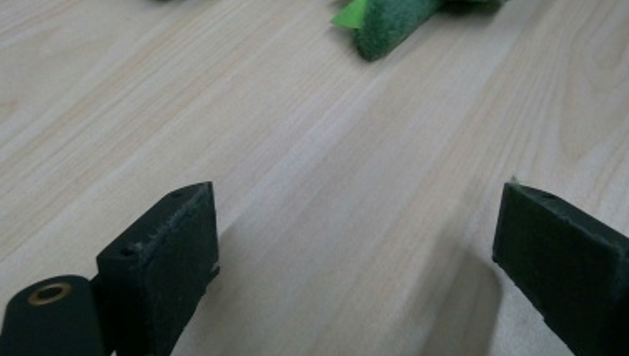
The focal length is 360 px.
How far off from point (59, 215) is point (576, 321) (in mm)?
135

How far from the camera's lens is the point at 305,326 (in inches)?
3.77

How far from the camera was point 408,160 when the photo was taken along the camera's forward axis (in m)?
0.12

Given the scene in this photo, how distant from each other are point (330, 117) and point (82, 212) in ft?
0.28

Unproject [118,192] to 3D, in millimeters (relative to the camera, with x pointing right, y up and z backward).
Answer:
(-61, -4, -114)

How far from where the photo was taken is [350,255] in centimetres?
10.5

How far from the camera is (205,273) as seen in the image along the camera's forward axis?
0.272ft

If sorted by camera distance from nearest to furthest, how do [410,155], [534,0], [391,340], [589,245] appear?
[589,245]
[391,340]
[410,155]
[534,0]

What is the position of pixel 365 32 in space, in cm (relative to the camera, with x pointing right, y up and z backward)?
(1.9, 5.5, -13.6)

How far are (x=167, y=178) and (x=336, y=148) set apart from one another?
5.6cm

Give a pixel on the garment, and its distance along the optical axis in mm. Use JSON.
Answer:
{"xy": [388, 19], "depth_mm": 134}

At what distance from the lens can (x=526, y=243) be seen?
7.8 centimetres

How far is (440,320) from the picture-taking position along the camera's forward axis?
0.10 meters

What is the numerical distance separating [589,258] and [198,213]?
0.08 m

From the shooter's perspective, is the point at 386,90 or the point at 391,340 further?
the point at 386,90

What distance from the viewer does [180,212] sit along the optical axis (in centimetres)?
7.4

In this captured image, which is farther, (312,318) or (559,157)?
(559,157)

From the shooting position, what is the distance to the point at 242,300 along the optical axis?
3.90 inches
